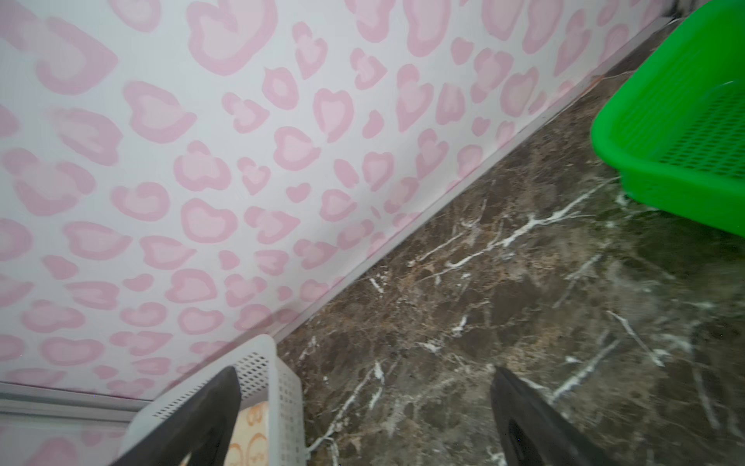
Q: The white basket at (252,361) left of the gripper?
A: Yep
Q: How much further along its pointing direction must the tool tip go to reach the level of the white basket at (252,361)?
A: 227 mm
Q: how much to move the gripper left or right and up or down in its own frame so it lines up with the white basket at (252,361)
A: Left by 172 mm; down by 270 mm
